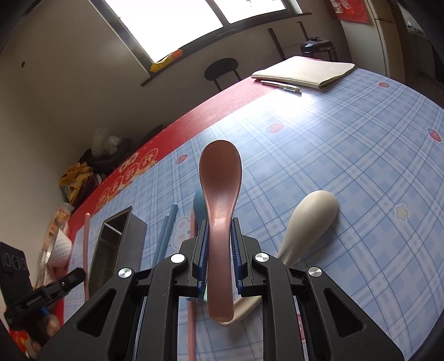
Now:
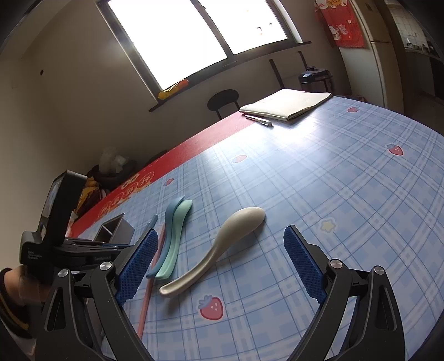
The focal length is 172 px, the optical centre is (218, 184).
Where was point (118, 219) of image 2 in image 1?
[125, 214]
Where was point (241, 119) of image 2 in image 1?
[256, 85]
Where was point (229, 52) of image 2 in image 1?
[225, 21]
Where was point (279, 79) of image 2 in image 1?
[278, 48]
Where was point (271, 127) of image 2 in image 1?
[299, 94]
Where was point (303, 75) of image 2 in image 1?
[305, 45]
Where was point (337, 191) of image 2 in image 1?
[400, 173]
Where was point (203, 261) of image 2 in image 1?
hidden
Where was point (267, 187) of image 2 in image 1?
[327, 164]
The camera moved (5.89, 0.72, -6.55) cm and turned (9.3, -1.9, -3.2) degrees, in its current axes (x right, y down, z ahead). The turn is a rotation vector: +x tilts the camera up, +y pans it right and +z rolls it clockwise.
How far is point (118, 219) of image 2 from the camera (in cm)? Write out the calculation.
In image 1: (125, 214)
Lens distortion: too large to triangulate
Depth ≈ 29.5 cm
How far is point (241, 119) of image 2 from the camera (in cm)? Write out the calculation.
In image 1: (256, 85)
Lens distortion: too large to triangulate
Depth ≈ 49.3 cm
